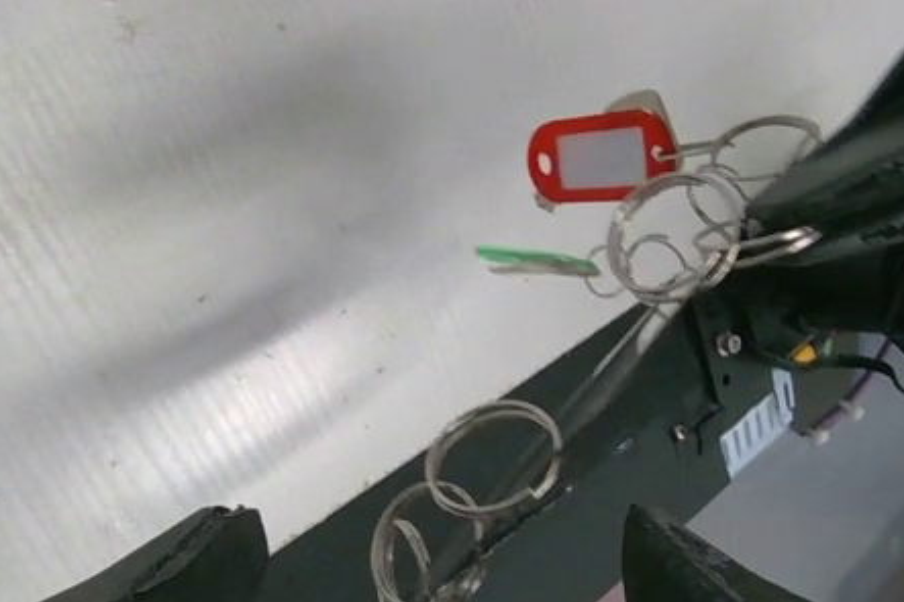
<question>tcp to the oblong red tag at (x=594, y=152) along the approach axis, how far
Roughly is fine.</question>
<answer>0.12 m</answer>
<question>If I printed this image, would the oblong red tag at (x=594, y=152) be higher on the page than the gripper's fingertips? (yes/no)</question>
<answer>yes</answer>
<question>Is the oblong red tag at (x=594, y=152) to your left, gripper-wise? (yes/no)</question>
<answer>no</answer>
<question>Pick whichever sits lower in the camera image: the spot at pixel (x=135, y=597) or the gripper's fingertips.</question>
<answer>the spot at pixel (x=135, y=597)</answer>
